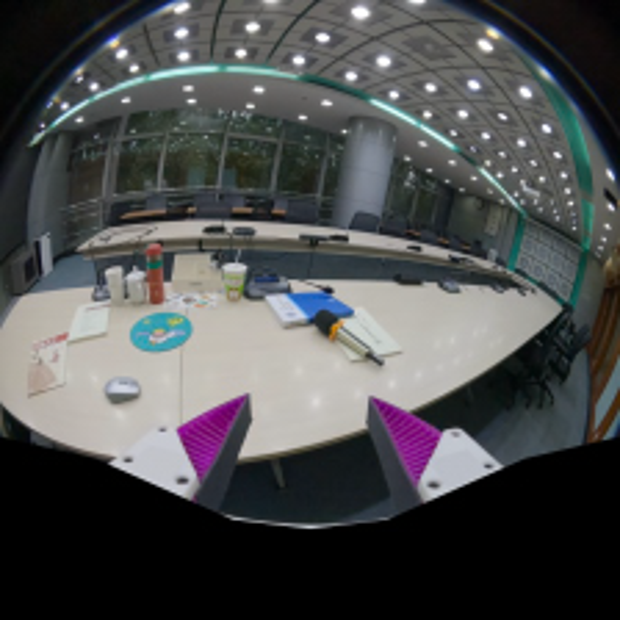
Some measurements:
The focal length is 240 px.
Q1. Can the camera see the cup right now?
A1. yes

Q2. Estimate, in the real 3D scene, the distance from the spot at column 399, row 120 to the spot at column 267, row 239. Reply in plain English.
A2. It's about 3.89 metres.

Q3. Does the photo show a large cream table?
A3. yes

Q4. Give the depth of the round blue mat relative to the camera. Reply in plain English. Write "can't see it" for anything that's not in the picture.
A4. Close to 0.65 metres.

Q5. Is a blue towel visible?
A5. no

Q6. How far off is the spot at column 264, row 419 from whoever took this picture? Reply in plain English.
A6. Looks like 0.47 metres.

